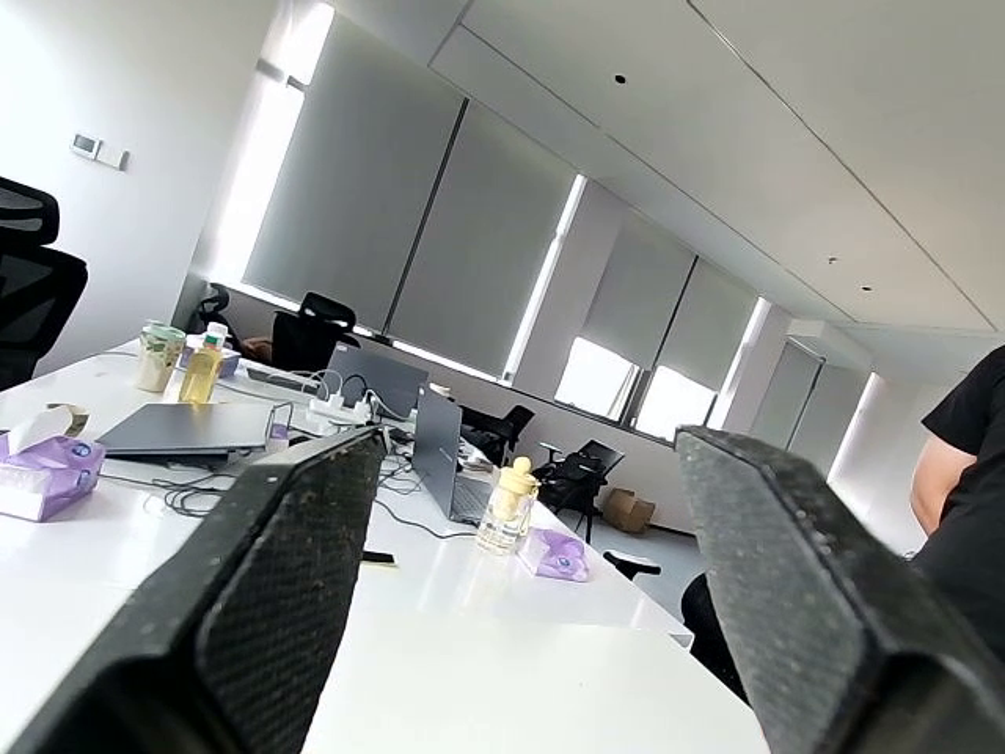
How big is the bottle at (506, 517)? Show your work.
Actual size ≈ 18.8 cm
Edge pixels: (494, 551), (529, 458)
Size in the image = √((529 - 494)² + (551 - 458)²) = 99 px
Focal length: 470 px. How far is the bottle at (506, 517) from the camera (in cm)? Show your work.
Distance = focal length · actual size / size in the image = 470 · 18.8 / 99 = 89.3 cm
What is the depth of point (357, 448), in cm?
8.7
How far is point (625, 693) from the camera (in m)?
0.61
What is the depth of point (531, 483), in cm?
90.5
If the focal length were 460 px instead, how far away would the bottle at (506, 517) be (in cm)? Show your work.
Distance = focal length · actual size / size in the image = 460 · 18.8 / 99 = 87.4 cm
